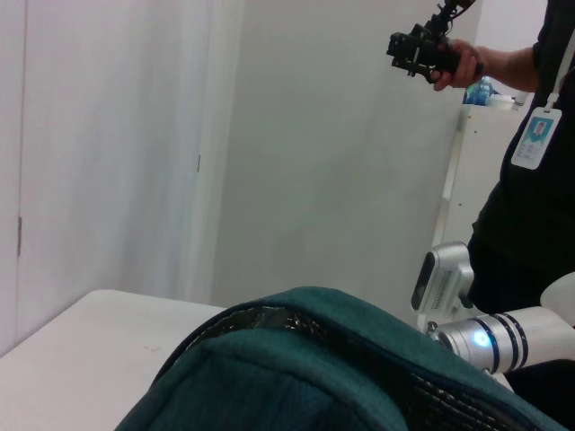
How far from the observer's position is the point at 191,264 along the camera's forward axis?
1.407 metres

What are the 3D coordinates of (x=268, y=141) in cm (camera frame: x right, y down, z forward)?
(-3.9, -22.9, 162.3)

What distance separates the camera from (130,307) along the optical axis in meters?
0.775

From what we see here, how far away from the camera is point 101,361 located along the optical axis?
2.031ft

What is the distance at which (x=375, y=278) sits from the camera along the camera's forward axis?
1715 mm

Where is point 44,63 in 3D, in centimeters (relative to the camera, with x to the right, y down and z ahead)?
(-24.0, -15.8, 56.1)

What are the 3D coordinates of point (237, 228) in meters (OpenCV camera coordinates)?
(-0.135, 0.031, 1.686)

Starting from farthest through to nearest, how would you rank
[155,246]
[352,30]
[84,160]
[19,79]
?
[352,30]
[155,246]
[84,160]
[19,79]

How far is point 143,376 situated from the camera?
0.603m

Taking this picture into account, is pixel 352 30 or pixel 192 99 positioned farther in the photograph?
pixel 352 30

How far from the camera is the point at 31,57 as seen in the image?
537 millimetres

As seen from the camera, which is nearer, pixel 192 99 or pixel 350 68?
pixel 192 99

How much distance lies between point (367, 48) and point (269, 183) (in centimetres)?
47.9

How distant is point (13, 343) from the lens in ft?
1.990

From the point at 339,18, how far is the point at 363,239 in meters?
0.648

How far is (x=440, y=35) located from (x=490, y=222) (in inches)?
12.90

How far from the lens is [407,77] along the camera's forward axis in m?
1.578

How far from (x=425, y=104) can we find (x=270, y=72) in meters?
0.458

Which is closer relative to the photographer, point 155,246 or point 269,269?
point 155,246

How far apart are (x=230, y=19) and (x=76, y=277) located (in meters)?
0.885

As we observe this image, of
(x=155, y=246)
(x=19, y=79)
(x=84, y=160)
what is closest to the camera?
(x=19, y=79)

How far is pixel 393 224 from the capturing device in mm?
1676

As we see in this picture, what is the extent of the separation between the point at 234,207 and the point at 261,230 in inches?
4.34
